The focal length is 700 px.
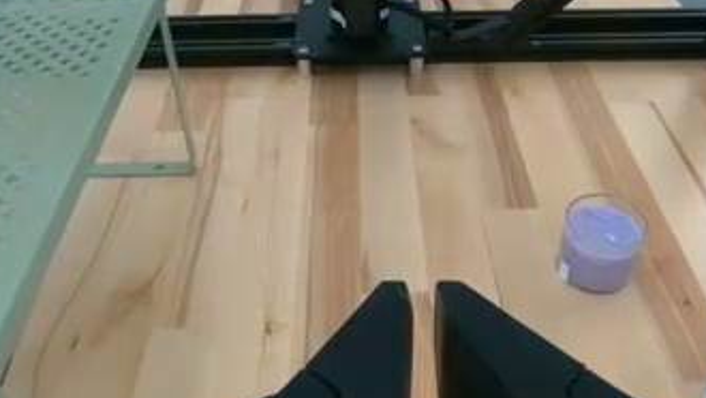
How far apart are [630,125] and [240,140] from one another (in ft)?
1.10

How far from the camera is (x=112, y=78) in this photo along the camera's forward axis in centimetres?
37.0

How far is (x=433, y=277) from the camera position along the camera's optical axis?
46.6 centimetres

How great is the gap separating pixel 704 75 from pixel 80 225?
22.58 inches

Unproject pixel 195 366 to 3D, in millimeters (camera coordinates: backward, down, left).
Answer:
(-414, 100, 93)

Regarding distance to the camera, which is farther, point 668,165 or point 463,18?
point 463,18

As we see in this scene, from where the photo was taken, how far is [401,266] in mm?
474

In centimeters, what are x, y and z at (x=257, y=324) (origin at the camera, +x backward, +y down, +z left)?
(-43.9, 7.9, 6.0)

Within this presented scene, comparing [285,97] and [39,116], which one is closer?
[39,116]

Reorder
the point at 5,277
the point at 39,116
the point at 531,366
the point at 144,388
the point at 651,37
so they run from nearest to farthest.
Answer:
1. the point at 531,366
2. the point at 5,277
3. the point at 39,116
4. the point at 144,388
5. the point at 651,37

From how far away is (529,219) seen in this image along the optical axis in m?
0.51

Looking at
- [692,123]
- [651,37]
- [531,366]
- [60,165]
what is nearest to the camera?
[531,366]

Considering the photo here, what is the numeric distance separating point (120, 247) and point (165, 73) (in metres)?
0.24

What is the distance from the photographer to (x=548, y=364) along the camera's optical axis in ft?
0.25

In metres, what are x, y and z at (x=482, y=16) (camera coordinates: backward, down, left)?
(-0.704, -0.186, -0.132)

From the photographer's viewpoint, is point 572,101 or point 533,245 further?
point 572,101

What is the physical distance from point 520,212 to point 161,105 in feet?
1.10

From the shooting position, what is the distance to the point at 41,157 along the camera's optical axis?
318 millimetres

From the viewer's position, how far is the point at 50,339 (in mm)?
432

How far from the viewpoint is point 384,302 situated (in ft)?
0.32

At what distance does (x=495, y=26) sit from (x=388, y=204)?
0.828ft

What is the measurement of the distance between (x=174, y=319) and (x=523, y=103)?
36.1 cm

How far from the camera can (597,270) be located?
1.435 ft
